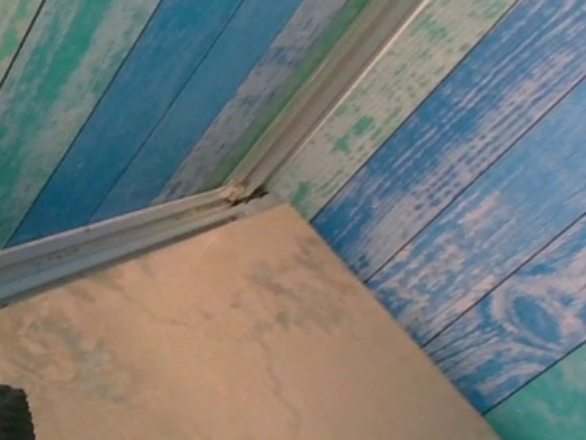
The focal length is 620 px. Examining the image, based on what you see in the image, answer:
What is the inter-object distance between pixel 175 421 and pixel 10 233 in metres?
0.186

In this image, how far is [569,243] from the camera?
0.599m

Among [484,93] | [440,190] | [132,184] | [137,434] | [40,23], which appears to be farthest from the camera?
[440,190]

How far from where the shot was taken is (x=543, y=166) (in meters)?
0.596

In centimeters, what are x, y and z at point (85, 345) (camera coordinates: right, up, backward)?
(-13.9, -8.4, -42.1)

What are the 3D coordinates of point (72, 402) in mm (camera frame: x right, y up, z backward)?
(-136, -112, -388)

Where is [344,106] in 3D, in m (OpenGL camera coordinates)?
(0.057, 0.125, -0.678)

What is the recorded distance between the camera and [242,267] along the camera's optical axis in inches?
22.89

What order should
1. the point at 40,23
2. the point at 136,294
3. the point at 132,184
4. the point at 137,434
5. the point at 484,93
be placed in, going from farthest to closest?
the point at 484,93, the point at 132,184, the point at 136,294, the point at 137,434, the point at 40,23

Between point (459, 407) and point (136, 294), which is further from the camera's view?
point (459, 407)

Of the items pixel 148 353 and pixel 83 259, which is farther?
pixel 83 259

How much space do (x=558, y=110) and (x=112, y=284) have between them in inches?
16.90

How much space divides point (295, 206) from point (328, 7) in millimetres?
258

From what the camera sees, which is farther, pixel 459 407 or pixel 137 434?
pixel 459 407

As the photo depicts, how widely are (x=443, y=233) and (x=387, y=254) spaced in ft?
0.224

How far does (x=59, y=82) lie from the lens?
1.191ft

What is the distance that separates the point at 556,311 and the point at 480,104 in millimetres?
221

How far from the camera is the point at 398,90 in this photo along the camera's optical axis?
64.6 cm

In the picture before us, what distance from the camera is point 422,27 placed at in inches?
24.46

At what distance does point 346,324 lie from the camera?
2.036 feet

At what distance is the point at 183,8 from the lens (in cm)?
38.9

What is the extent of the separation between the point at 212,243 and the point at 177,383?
0.163 meters

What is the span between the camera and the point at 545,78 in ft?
1.897
